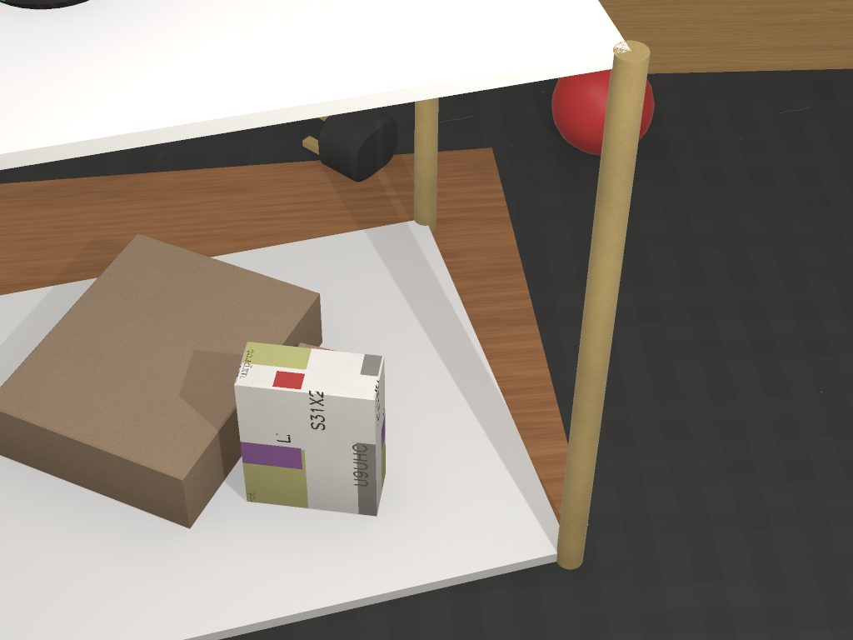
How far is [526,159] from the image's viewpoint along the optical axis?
3.096 ft

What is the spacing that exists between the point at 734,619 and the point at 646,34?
2.06 metres

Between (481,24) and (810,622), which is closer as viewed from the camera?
(481,24)

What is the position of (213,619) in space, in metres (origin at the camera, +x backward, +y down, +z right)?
(-0.699, 0.133, -0.095)

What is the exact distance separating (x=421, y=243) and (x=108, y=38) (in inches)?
14.30

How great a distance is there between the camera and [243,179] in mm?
927

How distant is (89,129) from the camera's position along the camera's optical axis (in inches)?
19.68

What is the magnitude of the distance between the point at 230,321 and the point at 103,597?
15.2cm

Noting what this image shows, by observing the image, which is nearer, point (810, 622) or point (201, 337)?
point (810, 622)

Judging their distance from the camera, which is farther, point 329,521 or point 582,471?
point 329,521

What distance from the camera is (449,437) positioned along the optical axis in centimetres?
77.7

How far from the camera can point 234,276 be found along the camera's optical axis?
80.4 cm

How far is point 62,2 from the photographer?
1.773 feet

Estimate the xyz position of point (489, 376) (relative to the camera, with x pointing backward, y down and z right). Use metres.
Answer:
(-0.807, 0.029, 0.032)

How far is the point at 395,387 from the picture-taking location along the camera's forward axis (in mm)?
801

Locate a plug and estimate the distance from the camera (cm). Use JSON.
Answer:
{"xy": [356, 142], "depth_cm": 90.1}

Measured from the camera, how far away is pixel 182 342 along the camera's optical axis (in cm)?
77.1

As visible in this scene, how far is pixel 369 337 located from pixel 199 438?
13.3 cm
